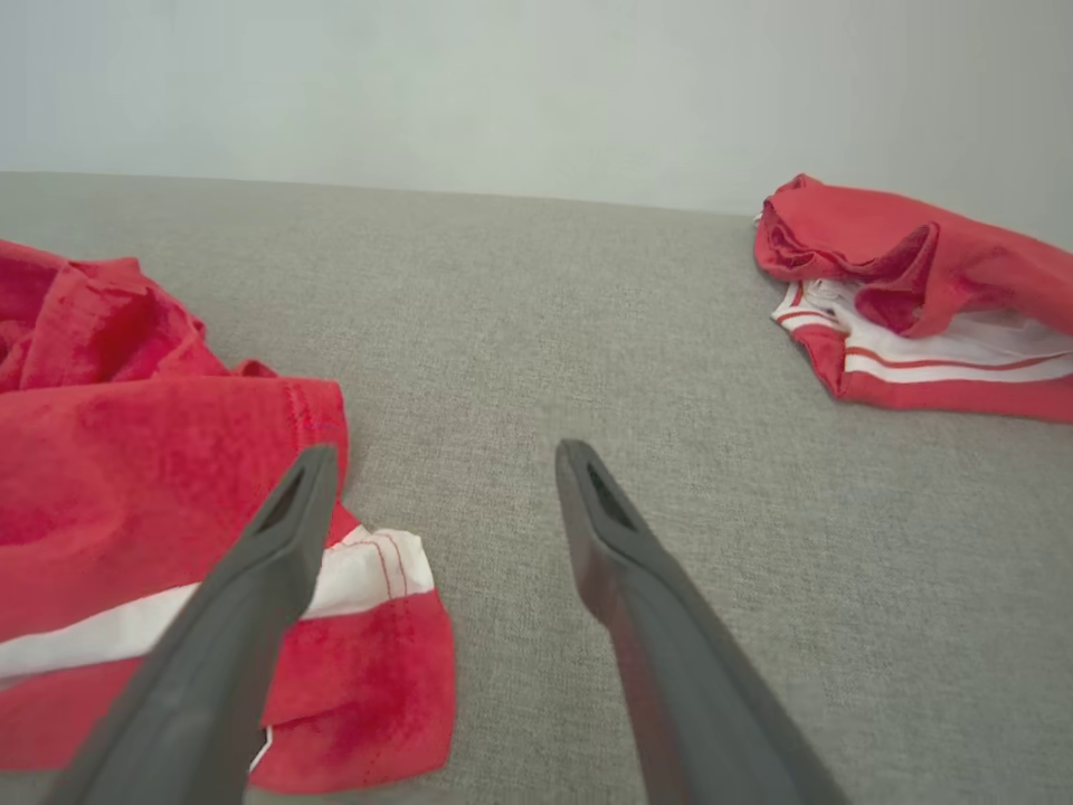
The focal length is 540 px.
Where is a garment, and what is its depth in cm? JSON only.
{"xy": [943, 314], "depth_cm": 22.2}
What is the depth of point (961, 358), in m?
0.237
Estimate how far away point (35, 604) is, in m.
0.129
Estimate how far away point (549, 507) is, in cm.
19.4
